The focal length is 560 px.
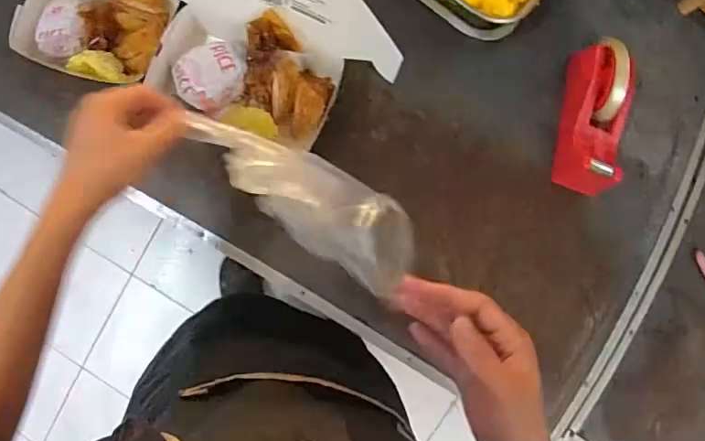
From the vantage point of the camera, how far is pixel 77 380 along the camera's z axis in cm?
136.5

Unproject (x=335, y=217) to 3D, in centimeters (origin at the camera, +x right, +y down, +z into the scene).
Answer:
(-1.2, -0.2, 39.8)

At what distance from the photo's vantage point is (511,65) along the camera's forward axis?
0.620 m

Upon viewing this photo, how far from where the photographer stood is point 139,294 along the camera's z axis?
136.8cm

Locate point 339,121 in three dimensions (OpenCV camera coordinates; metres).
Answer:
(-0.012, -0.111, 0.626)

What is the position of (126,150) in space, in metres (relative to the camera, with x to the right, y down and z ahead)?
(-0.161, -0.054, 0.382)

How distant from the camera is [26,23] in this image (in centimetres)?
55.3

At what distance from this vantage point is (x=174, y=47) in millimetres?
588

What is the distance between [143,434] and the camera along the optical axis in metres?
0.336

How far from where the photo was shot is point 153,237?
139.3cm

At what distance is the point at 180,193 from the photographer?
0.594 meters

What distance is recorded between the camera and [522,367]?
37.4cm
